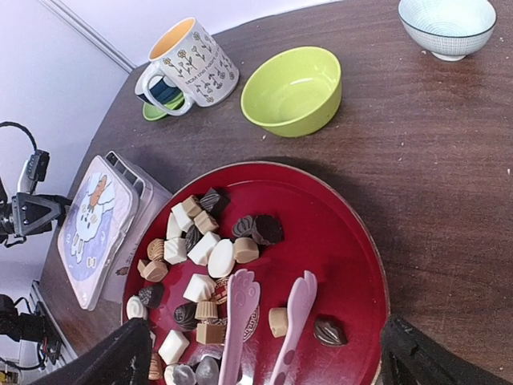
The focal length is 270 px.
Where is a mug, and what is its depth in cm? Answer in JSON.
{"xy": [186, 56], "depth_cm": 31.7}
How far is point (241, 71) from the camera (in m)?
0.408
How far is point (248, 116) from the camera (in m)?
0.273
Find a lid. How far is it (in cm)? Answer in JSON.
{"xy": [104, 208], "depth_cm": 31.4}
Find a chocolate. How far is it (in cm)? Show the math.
Pixel: (268, 232)
Edge pixels: (267, 215), (267, 245)
Apparent size = 245 − 215 = 30 px
True size ≈ 2.8 cm
Distance = focal length × true size ÷ apparent size = 270 × 2.8 ÷ 30 = 25.2 cm
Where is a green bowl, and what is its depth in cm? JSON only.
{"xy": [291, 98], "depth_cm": 31.1}
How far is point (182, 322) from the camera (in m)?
0.250
